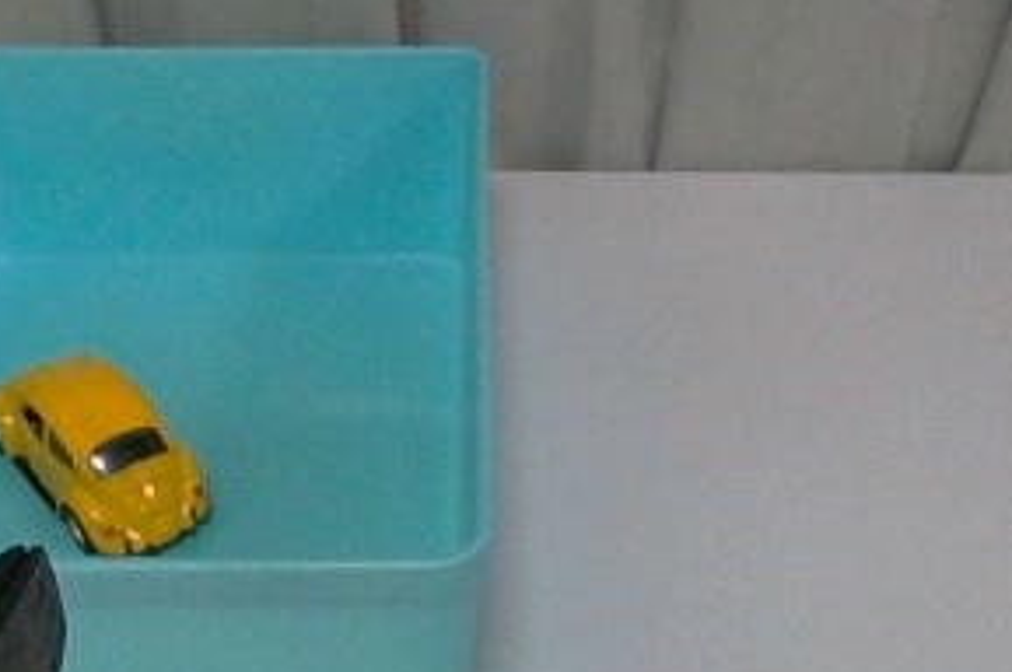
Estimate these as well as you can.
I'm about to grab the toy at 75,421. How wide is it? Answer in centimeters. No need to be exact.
Approximately 5 cm

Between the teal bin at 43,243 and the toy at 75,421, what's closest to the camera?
The toy

